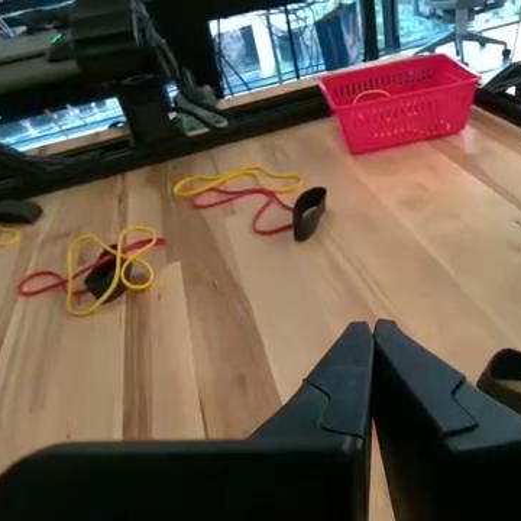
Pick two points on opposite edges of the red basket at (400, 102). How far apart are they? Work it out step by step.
Physical span ≈ 14.0 cm
Edge pixels: (335, 116), (474, 87)
Apparent span = √((474 − 335)² + (116 − 87)²) = 142 px
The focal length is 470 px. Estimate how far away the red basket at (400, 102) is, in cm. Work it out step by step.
Depth = focal length × physical span ÷ apparent span = 470 × 14.0 ÷ 142 = 46.3 cm
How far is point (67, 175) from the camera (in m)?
0.533
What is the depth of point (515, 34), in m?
3.366
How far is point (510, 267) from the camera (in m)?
0.321
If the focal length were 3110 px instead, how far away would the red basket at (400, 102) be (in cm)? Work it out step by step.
Depth = focal length × physical span ÷ apparent span = 3110 × 14.0 ÷ 142 = 306.6 cm
